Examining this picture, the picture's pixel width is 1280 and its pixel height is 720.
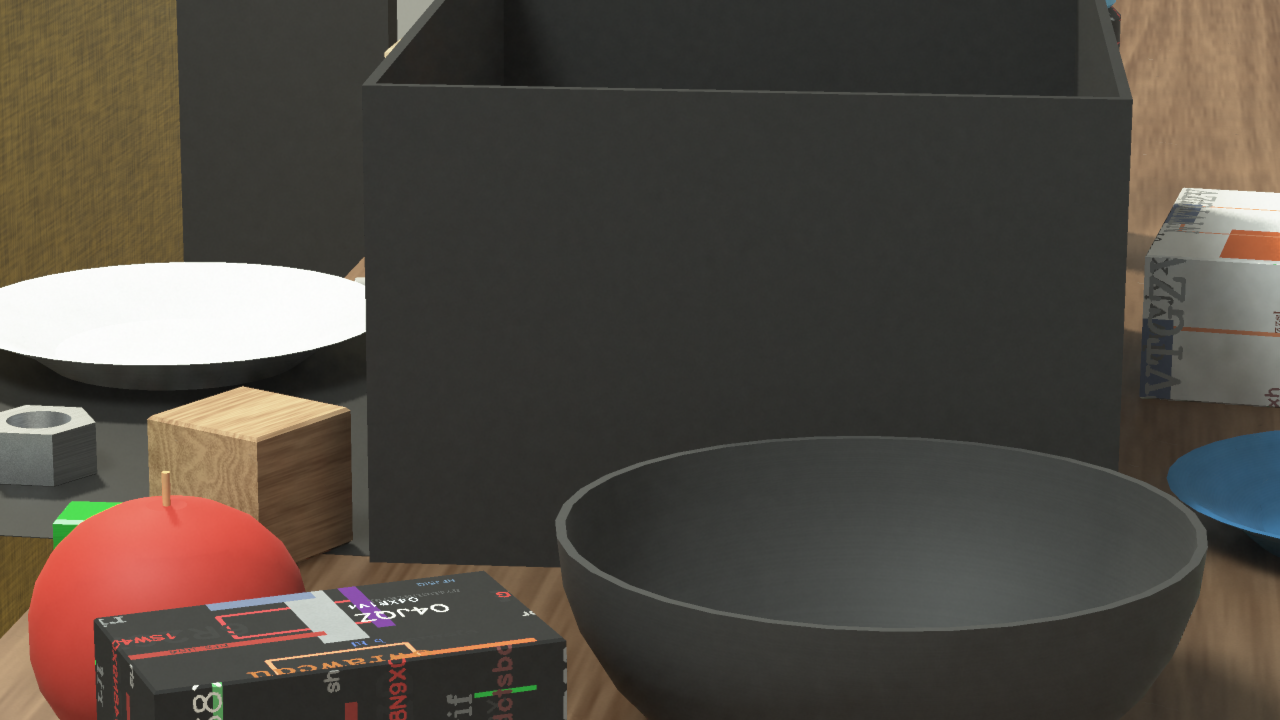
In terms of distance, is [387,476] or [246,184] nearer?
[387,476]

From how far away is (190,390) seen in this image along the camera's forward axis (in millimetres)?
1493

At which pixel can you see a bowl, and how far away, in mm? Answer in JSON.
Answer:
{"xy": [879, 569], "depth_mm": 1163}

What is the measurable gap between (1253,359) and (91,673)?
59.5 cm

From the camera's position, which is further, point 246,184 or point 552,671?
point 246,184

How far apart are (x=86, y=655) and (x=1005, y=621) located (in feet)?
0.956

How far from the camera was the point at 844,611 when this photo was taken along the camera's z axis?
1.156 m

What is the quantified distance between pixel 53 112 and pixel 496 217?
49.18 inches

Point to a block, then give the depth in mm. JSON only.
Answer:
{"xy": [262, 463], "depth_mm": 1245}

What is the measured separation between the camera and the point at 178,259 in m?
2.764

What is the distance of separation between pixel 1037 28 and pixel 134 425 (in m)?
0.436

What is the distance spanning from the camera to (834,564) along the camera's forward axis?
1.163 metres

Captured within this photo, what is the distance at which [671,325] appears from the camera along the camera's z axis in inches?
48.95

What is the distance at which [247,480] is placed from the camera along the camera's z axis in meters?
1.247

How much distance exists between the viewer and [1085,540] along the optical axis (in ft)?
3.726

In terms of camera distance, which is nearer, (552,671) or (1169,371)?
(552,671)

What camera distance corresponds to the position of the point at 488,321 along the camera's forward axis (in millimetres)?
1248

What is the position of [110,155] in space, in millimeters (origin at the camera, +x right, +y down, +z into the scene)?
(-376, -145, 2571)

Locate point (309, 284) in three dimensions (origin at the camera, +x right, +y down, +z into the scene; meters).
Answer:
(-0.146, -0.033, 1.600)
